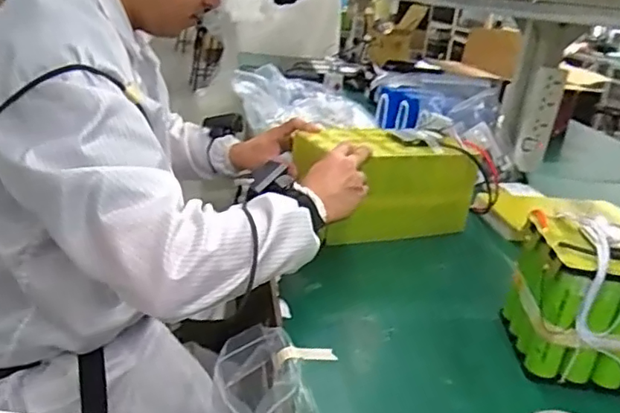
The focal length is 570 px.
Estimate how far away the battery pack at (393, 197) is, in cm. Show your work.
Opposite edges: (299, 177), (475, 163)
Actual span ≈ 30.0 cm
Span in pixels = √((475 - 299)² + (177 - 163)²) = 177 px
Distance = focal length × actual span / span in pixels = 570 × 30.0 / 177 = 96.6 cm
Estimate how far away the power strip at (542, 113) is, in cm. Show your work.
Opposite edges: (553, 68), (521, 172)
Actual span ≈ 24.0 cm
Span in pixels = √((553 - 521)² + (172 - 68)²) = 109 px
Distance = focal length × actual span / span in pixels = 570 × 24.0 / 109 = 125.5 cm
